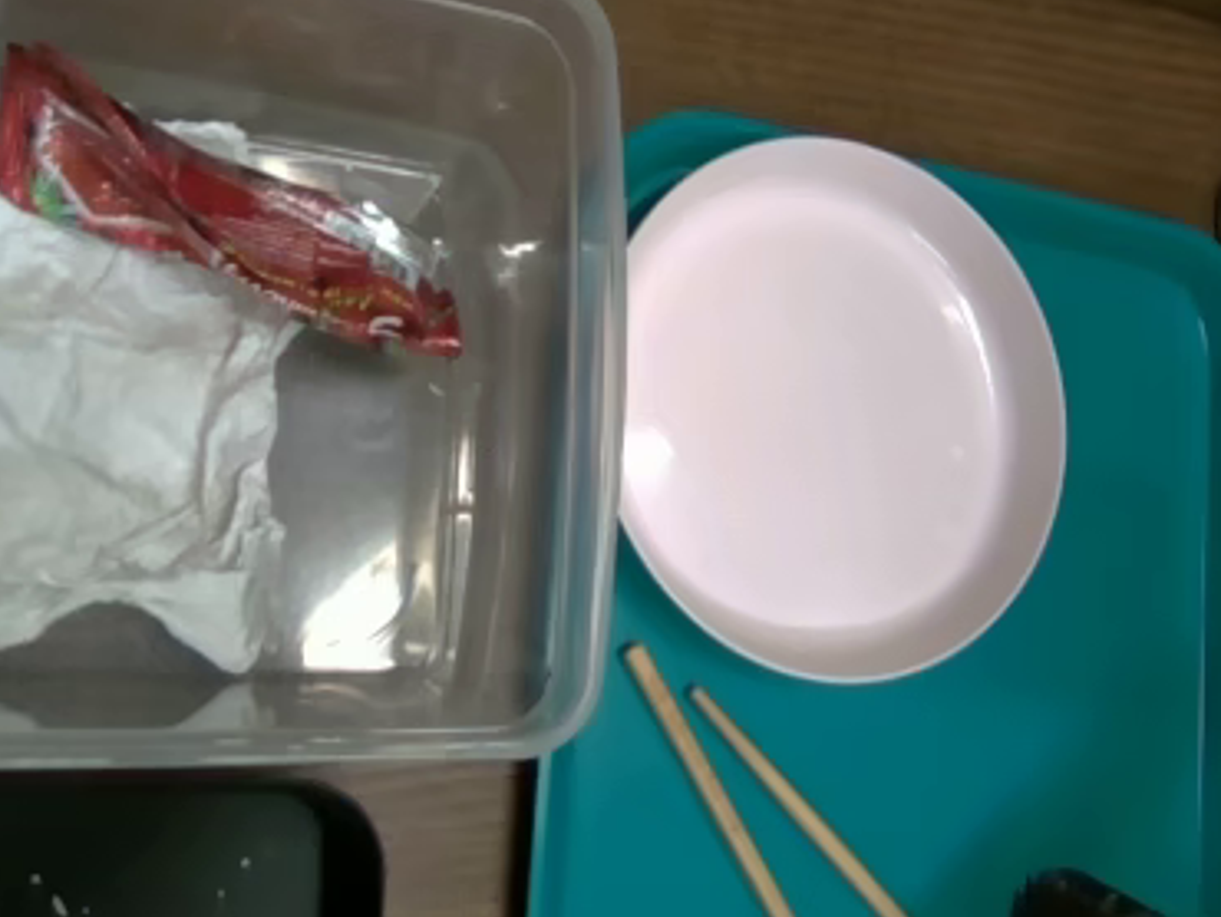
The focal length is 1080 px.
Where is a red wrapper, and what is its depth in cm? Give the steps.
Location: (90, 166)
Edges: (0, 109), (460, 341)
Size in the image = sqrt((460 - 0)^2 + (341 - 109)^2) = 515 px
True size: about 13.2 cm
Depth = focal length * true size / size in the image = 1080 * 13.2 / 515 = 27.7 cm
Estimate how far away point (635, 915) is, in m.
0.35
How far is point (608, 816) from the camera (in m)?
0.35
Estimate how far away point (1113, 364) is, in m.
0.43
